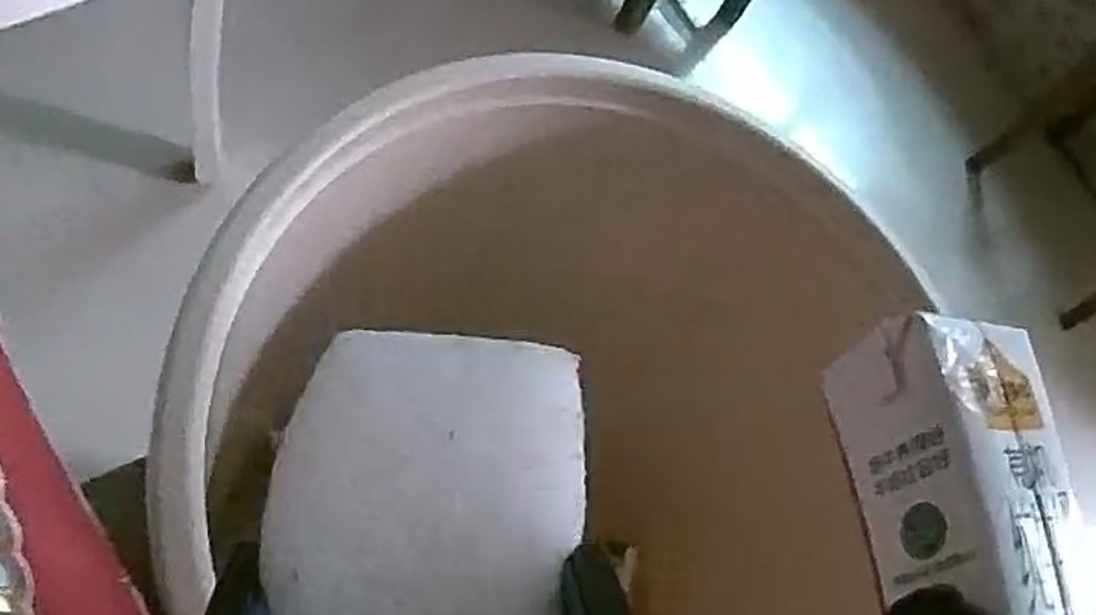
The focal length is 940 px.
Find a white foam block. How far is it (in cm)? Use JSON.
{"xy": [431, 544], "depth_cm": 11.6}
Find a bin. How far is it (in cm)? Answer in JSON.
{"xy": [188, 393], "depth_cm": 20.0}
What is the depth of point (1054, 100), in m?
1.340
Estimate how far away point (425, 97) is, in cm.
25.4
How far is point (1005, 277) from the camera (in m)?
1.414
